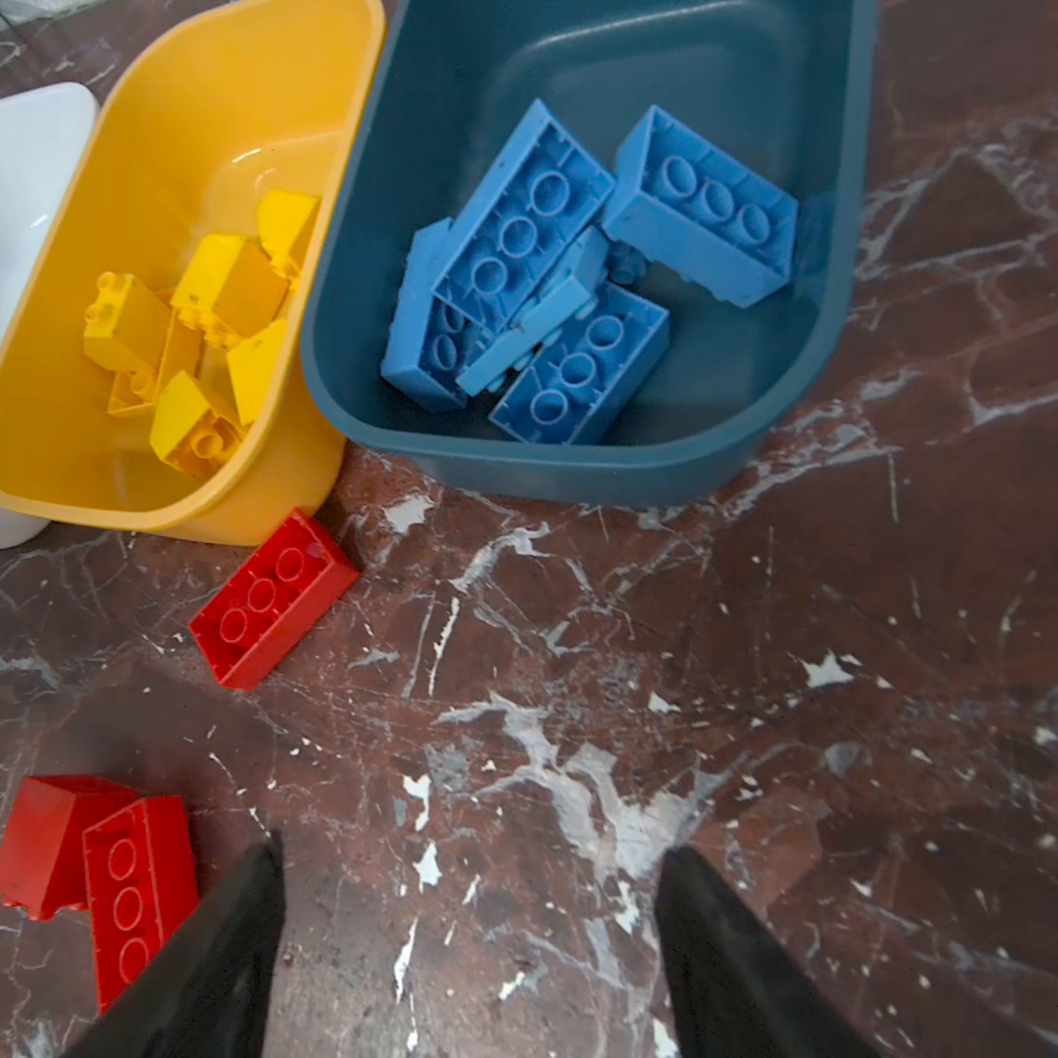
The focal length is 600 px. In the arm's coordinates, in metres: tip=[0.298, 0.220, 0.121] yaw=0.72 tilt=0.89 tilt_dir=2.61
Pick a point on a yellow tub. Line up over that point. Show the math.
Yellow tub: pixel (234, 108)
Spot straight below the gripper: (579, 822)
Error right in the image ≈ -0.156 m
Error up in the image ≈ 0.333 m
Image right, in the arm's axes = (cos(yaw), sin(yaw)) = (cos(0.72), sin(0.72)) = (0.752, 0.659)
Image up, in the arm's axes = (-sin(yaw), cos(yaw)) = (-0.659, 0.752)
Move = error right × image right + error up × image up = -0.156 × (0.752, 0.659) + 0.333 × (-0.659, 0.752) = (-0.337, 0.148) m
New position = tip + move = (0.298, 0.220) + (-0.337, 0.148) = (-0.039, 0.368) m
Distance to move = √((-0.337)² + 0.148²) = 0.368 m
Already lined up (within 0.02 m)? 0.368 ≥ 0.02, so no
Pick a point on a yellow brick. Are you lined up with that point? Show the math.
Yellow brick: pixel (228, 295)
Spot straight below the gripper: (579, 822)
Error right in the image ≈ -0.141 m
Error up in the image ≈ 0.210 m
Image right, in the arm's axes = (cos(yaw), sin(yaw)) = (cos(0.72), sin(0.72)) = (0.752, 0.659)
Image up, in the arm's axes = (-sin(yaw), cos(yaw)) = (-0.659, 0.752)
Move = error right × image right + error up × image up = -0.141 × (0.752, 0.659) + 0.210 × (-0.659, 0.752) = (-0.244, 0.065) m
New position = tip + move = (0.298, 0.220) + (-0.244, 0.065) = (0.054, 0.285) m
Distance to move = √((-0.244)² + 0.065²) = 0.253 m
Lined up (within 0.02 m)? 0.253 ≥ 0.02, so no
